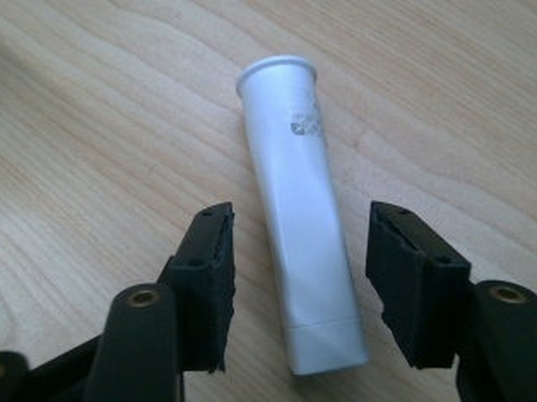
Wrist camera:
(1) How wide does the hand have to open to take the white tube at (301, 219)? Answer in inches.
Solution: Around 0.8 inches across.
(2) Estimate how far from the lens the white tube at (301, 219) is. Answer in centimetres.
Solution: It's roughly 10.0 centimetres from the lens.
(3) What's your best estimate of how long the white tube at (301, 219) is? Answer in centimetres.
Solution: 8.7 centimetres, roughly.
